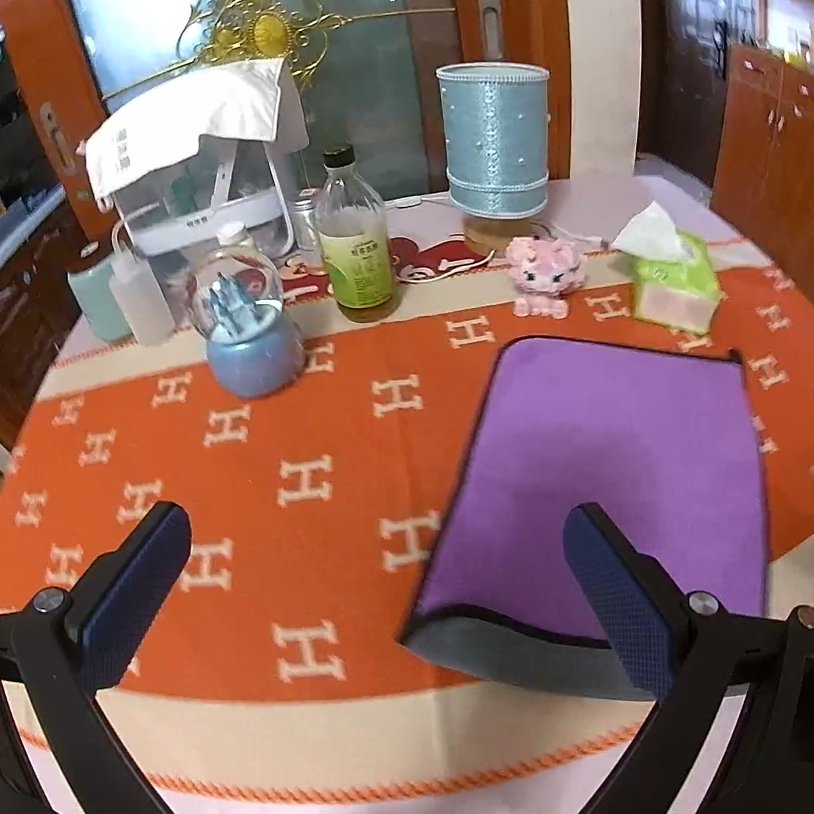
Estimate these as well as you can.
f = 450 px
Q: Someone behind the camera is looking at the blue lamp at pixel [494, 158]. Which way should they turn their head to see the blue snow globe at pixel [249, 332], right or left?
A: Left
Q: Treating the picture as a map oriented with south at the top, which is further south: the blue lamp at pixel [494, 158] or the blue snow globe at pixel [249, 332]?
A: The blue lamp
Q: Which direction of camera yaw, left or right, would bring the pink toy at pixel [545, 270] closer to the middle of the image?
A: Right
